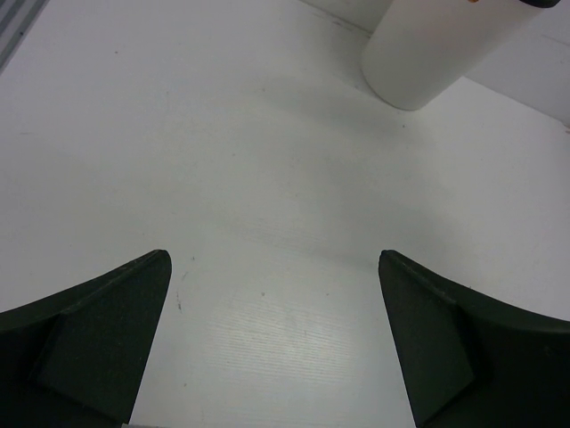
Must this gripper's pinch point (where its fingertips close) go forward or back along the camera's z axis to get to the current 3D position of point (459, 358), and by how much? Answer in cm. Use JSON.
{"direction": "back", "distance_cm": 6.9}

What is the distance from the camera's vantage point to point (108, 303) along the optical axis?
100 mm

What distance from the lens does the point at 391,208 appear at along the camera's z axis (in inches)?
20.69

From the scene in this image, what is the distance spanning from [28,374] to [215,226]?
35.2 centimetres

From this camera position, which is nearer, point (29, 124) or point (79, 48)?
point (29, 124)

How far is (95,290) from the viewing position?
0.321ft

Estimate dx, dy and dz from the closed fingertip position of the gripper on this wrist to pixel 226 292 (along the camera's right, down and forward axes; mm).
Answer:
(-63, 67, 247)

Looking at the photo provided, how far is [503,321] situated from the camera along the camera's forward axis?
7.1 centimetres

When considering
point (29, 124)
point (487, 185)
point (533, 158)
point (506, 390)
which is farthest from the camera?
point (533, 158)

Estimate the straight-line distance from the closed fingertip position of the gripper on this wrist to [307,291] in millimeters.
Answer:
292

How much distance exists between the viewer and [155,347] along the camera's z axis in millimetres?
352

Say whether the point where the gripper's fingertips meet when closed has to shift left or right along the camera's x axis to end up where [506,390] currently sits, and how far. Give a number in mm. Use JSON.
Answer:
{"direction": "right", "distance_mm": 47}

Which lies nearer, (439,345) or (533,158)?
(439,345)

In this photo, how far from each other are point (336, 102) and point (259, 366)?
412mm

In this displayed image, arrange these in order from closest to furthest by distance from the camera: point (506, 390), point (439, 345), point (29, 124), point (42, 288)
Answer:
point (506, 390), point (439, 345), point (42, 288), point (29, 124)

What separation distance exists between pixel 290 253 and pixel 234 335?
120 millimetres

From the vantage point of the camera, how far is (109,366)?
0.100 meters

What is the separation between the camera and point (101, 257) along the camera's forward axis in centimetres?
36.4

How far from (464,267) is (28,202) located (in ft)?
1.894

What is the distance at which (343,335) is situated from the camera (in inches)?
16.77

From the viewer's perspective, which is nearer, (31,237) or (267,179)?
(31,237)

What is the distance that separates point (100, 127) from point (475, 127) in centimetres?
65.2

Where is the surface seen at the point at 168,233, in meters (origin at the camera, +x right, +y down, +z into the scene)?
(-0.135, 0.016, 0.397)

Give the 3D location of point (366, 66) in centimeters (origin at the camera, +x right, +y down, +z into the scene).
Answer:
(14.0, -26.9, 61.2)

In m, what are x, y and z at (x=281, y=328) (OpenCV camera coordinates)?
(-0.006, 0.127, 0.403)

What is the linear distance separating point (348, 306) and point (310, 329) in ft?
0.201

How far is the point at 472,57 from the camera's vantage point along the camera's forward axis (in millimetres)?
510
